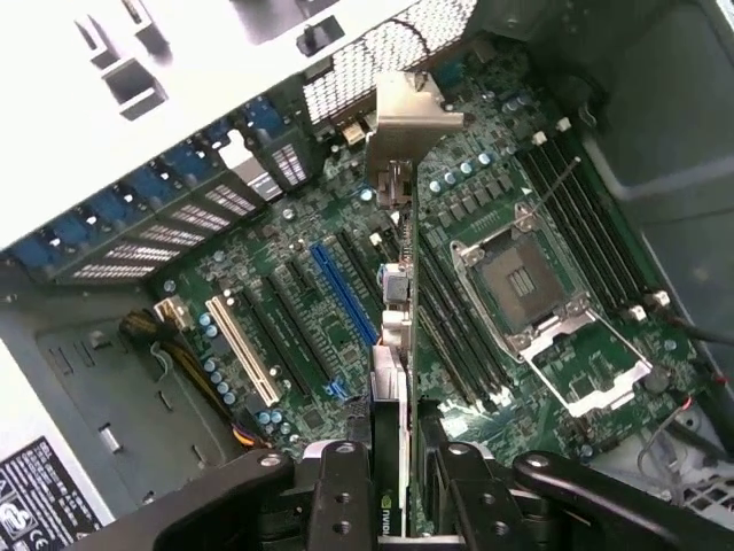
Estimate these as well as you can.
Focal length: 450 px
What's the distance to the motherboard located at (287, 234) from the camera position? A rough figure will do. It's about 13 inches away.
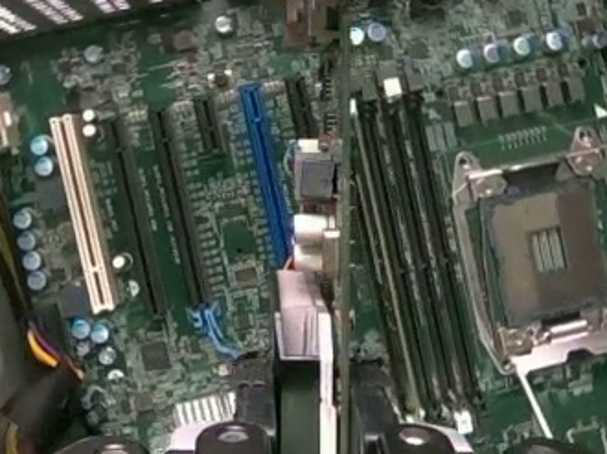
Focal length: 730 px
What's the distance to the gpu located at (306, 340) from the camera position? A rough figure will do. It's about 6 inches away.
